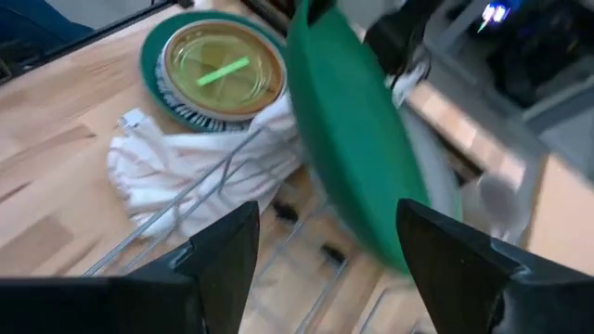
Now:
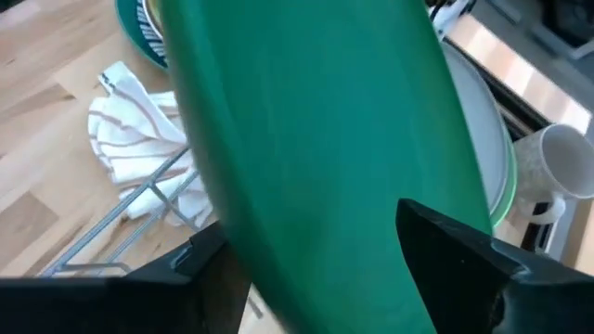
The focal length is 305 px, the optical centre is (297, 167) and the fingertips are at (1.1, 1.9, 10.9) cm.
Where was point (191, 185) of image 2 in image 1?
[194, 212]
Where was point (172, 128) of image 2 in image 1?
[181, 164]
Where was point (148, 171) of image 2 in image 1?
[160, 197]
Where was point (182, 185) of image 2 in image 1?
[188, 211]
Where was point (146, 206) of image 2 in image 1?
[155, 227]
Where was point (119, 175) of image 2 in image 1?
[135, 201]
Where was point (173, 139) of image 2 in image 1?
[179, 173]
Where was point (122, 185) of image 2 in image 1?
[135, 210]
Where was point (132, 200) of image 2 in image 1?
[154, 221]
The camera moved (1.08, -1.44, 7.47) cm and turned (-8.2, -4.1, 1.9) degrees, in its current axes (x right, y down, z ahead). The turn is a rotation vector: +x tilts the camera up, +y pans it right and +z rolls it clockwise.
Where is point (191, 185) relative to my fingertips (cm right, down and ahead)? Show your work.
Same point in image 1: (194, 212)
Lens distortion: small
Without the rotation = (194, 212) rotated by (8.2, 4.1, -1.9) degrees = (220, 170)
Parallax in x = 220 - 191 = 29 px
Pixels from centre = 220 - 297 = -77 px
Depth = (focal length * move right - pixels from centre * move ahead) / parallax = (305 * 1.08 - (-77) * 7.47) / 29 = (329.4 - (-575.19)) / 29 = 904.59 / 29 = 31.2 cm
Right of the camera = (x - centre x) * depth / focal length = (191 - 297) * 31.2 / 305 = -10.8 cm
Down from the camera = (y - centre y) * depth / focal length = (185 - 167) * 31.2 / 305 = 1.8 cm
Offset = (right, down, depth) - fingertips = (-10.8, 1.8, 31.2) - (1.1, 1.9, 10.9) = (-11.9, -0.1, 20.3) cm
If I closed now, would that point be between the fingertips? no
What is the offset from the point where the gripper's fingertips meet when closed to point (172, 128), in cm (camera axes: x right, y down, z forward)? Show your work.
Same point in image 1: (181, 164)
Lens distortion: small
Without the rotation = (181, 164) rotated by (8.2, 4.1, -1.9) degrees = (204, 124)
Parallax in x = 204 - 172 = 32 px
Pixels from centre = 204 - 297 = -93 px
Depth = (focal length * move right - pixels from centre * move ahead) / parallax = (305 * 1.08 - (-93) * 7.47) / 32 = (329.4 - (-694.71)) / 32 = 1024.11 / 32 = 32.0 cm
Right of the camera = (x - centre x) * depth / focal length = (172 - 297) * 32.0 / 305 = -13.1 cm
Down from the camera = (y - centre y) * depth / focal length = (128 - 167) * 32.0 / 305 = -4.1 cm
Offset = (right, down, depth) - fingertips = (-13.1, -4.1, 32.0) - (1.1, 1.9, 10.9) = (-14.2, -6.0, 21.1) cm
If I closed now, would that point be between the fingertips? no
